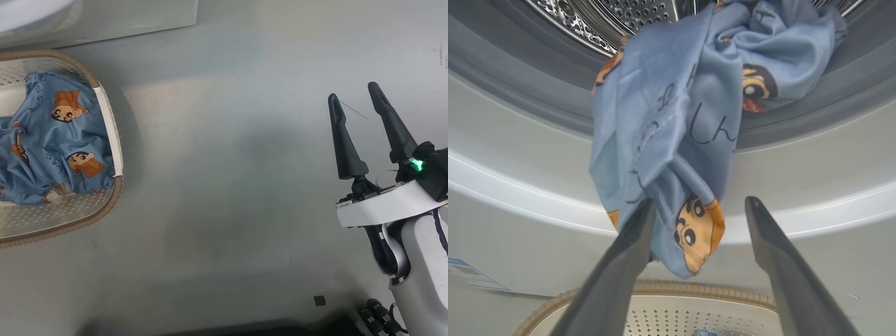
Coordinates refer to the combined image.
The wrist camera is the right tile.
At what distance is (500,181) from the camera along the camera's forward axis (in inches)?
8.28

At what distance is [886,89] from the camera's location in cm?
10.4

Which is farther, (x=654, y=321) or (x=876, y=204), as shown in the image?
(x=654, y=321)

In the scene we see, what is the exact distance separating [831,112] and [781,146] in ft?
0.109

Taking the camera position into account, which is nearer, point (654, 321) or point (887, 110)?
point (887, 110)

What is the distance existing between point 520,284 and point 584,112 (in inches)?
10.10

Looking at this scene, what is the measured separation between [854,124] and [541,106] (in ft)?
0.618

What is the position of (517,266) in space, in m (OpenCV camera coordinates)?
(-0.171, 0.110, 0.263)

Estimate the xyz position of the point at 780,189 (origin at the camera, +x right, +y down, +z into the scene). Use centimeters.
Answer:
(7.6, 1.5, 15.5)

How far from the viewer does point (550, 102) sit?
150 millimetres

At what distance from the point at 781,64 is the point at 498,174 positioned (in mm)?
232

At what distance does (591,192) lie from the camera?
206mm

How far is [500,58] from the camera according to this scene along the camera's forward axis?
5.51 inches

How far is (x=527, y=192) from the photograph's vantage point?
0.701ft

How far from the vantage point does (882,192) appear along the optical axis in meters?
0.133

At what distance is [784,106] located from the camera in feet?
0.407
